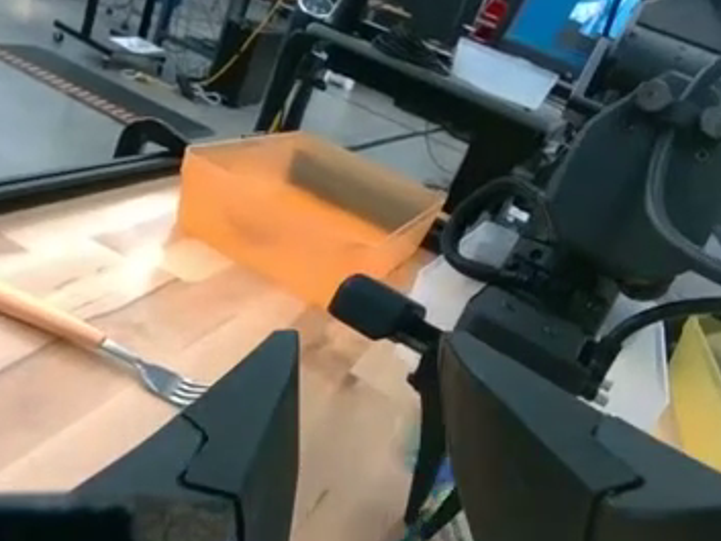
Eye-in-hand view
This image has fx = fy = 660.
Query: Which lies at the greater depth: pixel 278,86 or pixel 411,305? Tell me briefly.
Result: Pixel 278,86 is the more distant one.
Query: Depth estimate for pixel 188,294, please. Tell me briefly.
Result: Roughly 18.5 inches.
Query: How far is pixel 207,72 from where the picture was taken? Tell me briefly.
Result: It's 181.8 inches away.
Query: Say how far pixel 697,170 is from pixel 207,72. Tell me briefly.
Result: It's about 186.6 inches.
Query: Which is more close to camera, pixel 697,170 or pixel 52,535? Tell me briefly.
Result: That's pixel 52,535.
